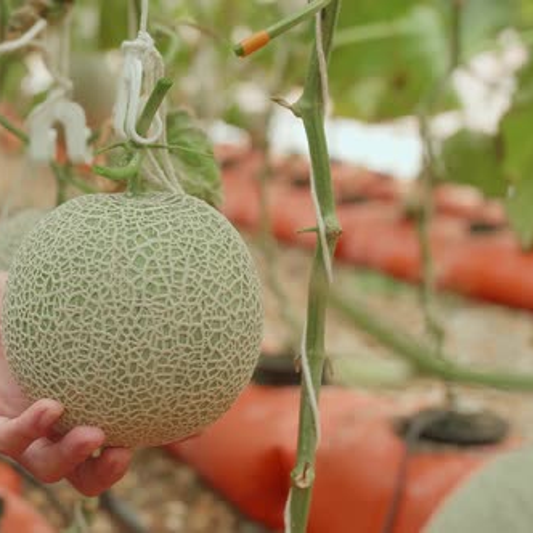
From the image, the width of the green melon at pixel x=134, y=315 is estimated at fourteen centimetres.
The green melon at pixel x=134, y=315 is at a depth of eighty-two centimetres.
